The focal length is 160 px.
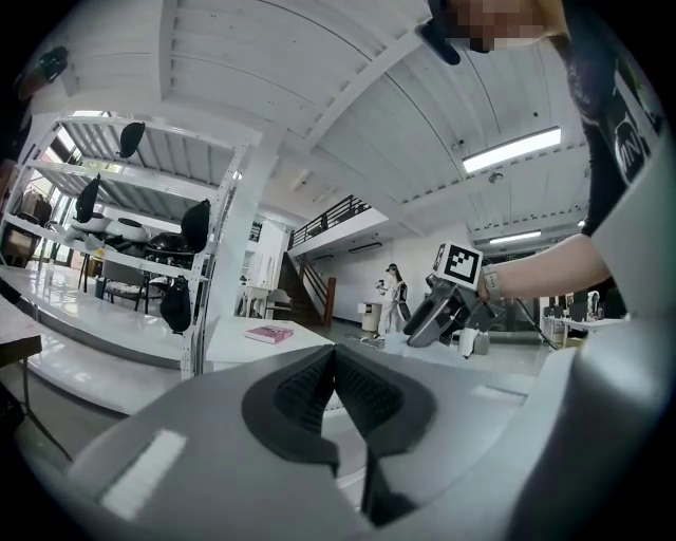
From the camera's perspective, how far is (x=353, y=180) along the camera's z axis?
2.213 meters

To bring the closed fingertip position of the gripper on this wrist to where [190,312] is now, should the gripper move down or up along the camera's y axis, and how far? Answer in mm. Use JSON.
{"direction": "down", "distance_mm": 163}

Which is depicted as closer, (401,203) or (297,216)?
(401,203)

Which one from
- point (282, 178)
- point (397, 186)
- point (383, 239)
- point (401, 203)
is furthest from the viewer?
point (282, 178)

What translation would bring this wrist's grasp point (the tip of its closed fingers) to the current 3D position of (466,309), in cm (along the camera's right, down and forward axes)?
(20.5, 1.3, 10.4)

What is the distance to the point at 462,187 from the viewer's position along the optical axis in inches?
77.68

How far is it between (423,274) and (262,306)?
372.4cm

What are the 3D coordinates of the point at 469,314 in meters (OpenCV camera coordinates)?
(0.219, 0.075, 0.211)

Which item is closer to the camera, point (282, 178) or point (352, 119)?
point (352, 119)

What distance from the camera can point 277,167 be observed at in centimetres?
565.1

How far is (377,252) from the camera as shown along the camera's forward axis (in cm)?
471.6

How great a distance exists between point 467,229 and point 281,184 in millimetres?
7092

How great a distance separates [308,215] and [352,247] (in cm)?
352.4

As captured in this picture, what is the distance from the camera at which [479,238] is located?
346.3cm

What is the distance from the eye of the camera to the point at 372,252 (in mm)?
4881

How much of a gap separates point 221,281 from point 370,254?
14.277 ft

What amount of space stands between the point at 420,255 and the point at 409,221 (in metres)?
1.017

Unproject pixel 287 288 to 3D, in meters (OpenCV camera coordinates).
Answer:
(-1.511, 0.650, 4.888)

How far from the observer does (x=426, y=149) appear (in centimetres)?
161.8

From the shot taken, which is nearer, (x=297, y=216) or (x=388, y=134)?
(x=388, y=134)

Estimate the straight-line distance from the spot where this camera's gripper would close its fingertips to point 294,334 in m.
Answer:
0.904

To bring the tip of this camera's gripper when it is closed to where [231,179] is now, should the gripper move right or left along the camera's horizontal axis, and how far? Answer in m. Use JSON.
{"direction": "left", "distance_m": 0.637}

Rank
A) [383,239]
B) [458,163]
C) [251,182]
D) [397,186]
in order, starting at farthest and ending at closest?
[383,239] → [397,186] → [458,163] → [251,182]

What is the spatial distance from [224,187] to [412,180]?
8.382ft

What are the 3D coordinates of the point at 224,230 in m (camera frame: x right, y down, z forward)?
(-0.904, -0.306, 1.128)

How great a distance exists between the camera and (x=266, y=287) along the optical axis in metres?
3.383

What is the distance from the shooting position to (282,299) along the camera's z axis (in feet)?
10.381
